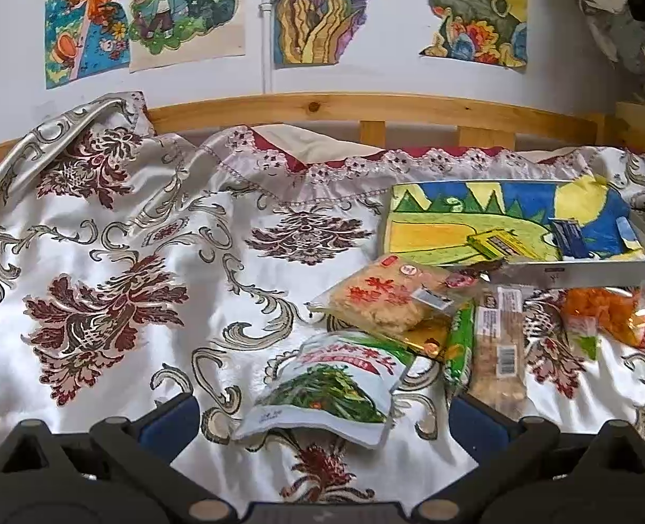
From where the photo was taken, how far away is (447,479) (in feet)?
0.614

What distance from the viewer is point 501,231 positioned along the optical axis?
18.05 inches

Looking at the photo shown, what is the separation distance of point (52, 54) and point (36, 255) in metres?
0.698

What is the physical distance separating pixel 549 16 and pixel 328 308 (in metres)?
0.821

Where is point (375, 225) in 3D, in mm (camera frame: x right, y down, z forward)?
(74, -51, 542)

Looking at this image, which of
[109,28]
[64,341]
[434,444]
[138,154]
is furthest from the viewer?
[109,28]

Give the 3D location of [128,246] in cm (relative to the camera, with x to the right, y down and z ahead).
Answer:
(-24.6, -2.4, 45.4)

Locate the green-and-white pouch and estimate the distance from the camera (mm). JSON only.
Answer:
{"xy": [327, 390], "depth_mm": 216}

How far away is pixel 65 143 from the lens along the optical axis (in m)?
0.442

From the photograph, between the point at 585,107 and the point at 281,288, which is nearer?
the point at 281,288

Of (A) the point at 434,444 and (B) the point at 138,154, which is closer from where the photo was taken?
(A) the point at 434,444

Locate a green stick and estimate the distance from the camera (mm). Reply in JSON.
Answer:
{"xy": [461, 348], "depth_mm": 254}

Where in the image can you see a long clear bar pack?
[498, 358]

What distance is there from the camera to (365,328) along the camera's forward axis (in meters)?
0.305

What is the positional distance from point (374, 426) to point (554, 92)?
0.838 metres

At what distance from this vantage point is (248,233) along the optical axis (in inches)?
21.44

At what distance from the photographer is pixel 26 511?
4.2 centimetres

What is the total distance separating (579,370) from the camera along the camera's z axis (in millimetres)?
249

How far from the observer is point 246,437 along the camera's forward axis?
203 mm

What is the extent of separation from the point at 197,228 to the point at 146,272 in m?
0.116

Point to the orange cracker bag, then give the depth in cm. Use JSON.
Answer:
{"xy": [385, 298], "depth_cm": 31.6}
